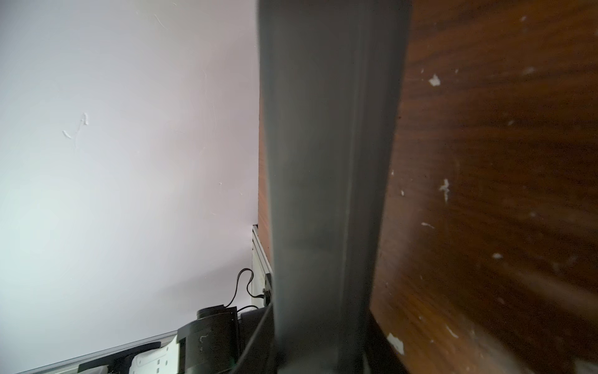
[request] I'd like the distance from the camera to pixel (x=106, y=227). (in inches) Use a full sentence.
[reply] Pixel (x=106, y=227) sits 20 inches from the camera.
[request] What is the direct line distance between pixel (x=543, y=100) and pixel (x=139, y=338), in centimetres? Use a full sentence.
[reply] A straight line from pixel (x=543, y=100) to pixel (x=139, y=338) would be 90 centimetres long.
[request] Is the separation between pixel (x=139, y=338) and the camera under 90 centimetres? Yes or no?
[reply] Yes.
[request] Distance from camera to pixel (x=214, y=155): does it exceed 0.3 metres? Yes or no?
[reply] Yes.
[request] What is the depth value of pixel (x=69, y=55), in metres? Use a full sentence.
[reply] Pixel (x=69, y=55) sits 0.39 metres from the camera.
